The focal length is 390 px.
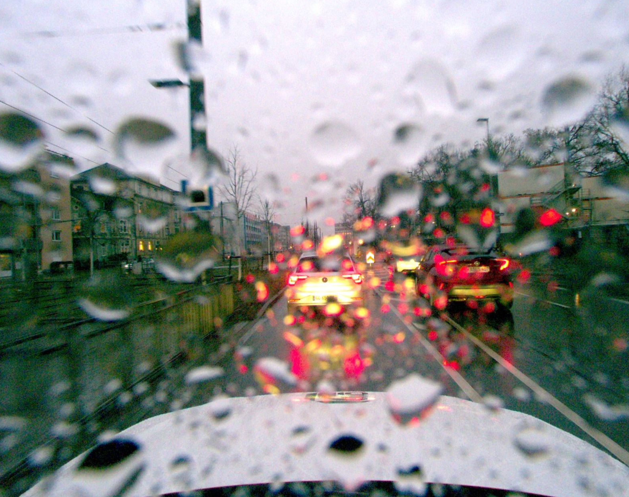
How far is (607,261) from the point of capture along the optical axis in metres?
21.4

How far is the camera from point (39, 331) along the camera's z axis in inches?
318

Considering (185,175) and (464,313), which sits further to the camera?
(464,313)

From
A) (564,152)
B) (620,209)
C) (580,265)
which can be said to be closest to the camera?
(580,265)

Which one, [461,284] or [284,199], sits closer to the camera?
[284,199]

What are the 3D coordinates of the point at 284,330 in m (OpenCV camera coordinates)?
(-0.58, 1.59, 7.69)

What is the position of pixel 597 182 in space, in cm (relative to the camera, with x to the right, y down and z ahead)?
(3444, -795, 4552)

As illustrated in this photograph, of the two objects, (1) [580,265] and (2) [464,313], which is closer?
(2) [464,313]

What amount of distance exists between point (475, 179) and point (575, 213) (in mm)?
41064

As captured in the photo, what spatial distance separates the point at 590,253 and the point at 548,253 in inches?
150

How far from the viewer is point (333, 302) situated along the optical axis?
26.0ft

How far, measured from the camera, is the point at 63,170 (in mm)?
53720

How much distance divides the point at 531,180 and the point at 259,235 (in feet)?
129

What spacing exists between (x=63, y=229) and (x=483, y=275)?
58507 mm

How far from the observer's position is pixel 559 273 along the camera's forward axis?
17.7 meters

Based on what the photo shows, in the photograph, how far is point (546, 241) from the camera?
31.6 m

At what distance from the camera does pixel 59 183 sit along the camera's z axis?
173 ft

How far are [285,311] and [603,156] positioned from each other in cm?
6181

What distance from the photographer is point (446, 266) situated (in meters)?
8.28

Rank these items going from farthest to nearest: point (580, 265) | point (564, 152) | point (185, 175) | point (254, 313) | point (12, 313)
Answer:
point (564, 152), point (580, 265), point (12, 313), point (254, 313), point (185, 175)

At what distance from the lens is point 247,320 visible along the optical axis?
8.30m

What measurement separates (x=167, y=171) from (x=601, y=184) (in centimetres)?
5382

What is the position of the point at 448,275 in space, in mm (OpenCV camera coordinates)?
(2881, 568, 8173)
